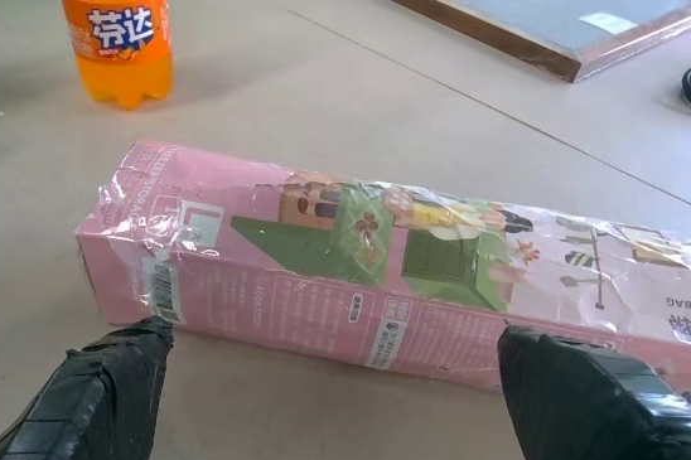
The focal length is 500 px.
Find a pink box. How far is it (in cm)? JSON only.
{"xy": [383, 276], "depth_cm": 15.0}
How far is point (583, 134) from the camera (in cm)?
29.5
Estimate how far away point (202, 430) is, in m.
0.16
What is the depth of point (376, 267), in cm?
15.1
